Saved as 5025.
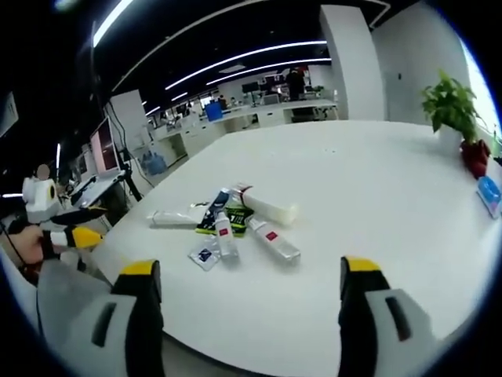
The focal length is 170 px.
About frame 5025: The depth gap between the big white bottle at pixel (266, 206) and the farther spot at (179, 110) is 4547 mm.
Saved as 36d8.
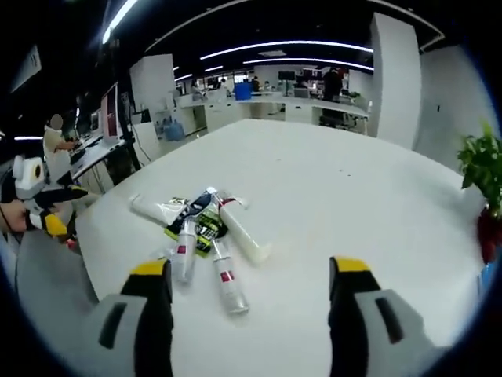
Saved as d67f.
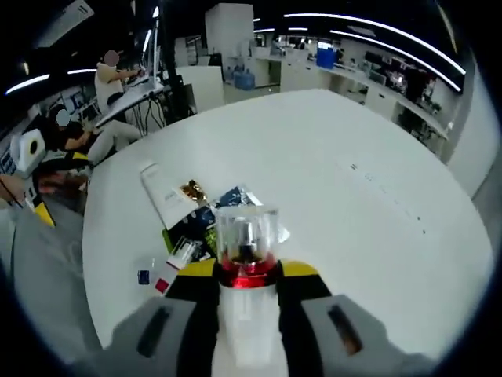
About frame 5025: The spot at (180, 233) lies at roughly 339 mm from the camera.
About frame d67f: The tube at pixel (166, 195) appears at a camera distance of 245 mm.
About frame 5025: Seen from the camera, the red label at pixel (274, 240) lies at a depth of 231 mm.
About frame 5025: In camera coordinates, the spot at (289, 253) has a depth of 206 mm.
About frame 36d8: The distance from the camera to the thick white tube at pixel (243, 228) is 250 mm.
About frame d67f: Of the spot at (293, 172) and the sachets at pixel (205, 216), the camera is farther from the spot at (293, 172).
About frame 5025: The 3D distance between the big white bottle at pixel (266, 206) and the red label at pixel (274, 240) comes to 87 mm.
